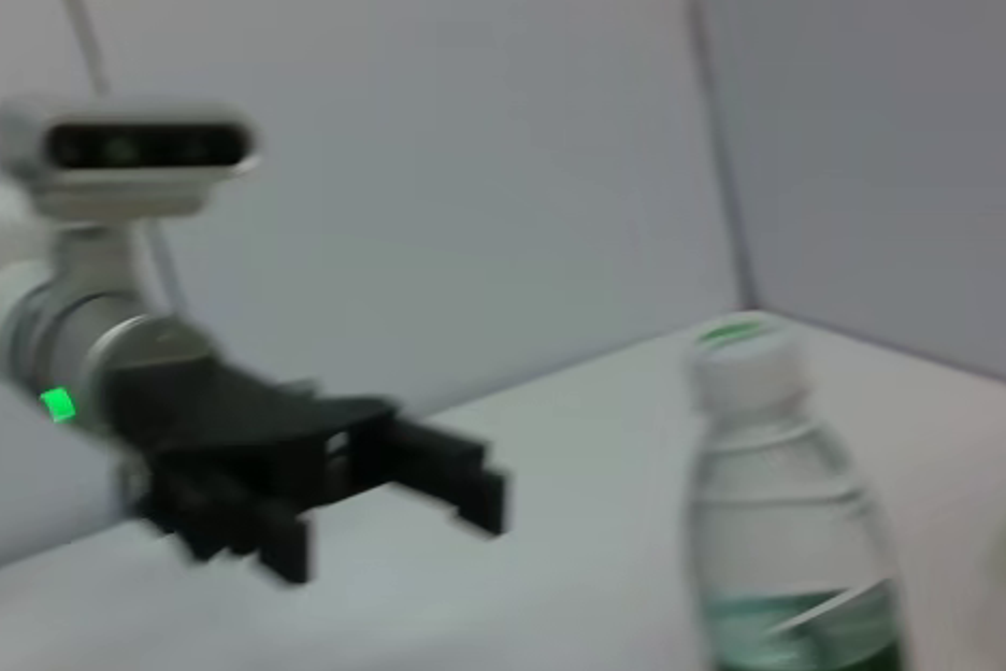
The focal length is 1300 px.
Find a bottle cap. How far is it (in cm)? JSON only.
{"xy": [749, 355], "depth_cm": 37.1}
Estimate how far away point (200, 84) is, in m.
0.85
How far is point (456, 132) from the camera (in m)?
0.89
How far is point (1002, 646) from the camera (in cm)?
50.8
